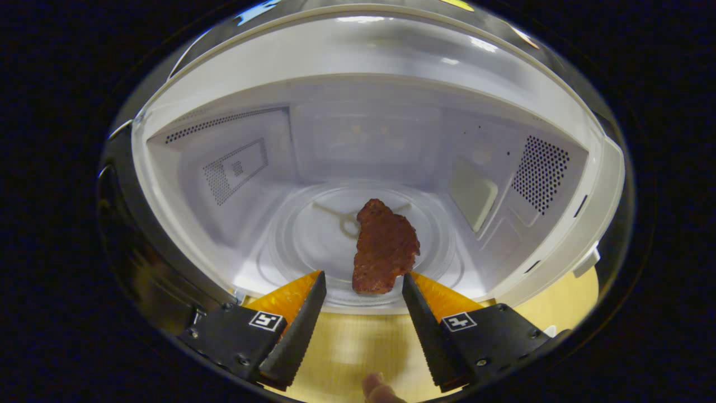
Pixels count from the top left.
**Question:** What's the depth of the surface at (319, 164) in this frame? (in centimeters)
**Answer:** Approximately 33.5 cm.

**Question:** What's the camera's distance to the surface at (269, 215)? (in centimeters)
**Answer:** Approximately 23.8 cm.

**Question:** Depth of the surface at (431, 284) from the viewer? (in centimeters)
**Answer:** Approximately 11.4 cm.

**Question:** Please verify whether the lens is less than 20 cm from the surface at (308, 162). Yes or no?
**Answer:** No.

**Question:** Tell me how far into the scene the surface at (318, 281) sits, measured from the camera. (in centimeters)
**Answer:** Approximately 12.4 cm.

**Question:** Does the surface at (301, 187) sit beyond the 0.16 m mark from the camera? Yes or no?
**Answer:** Yes.

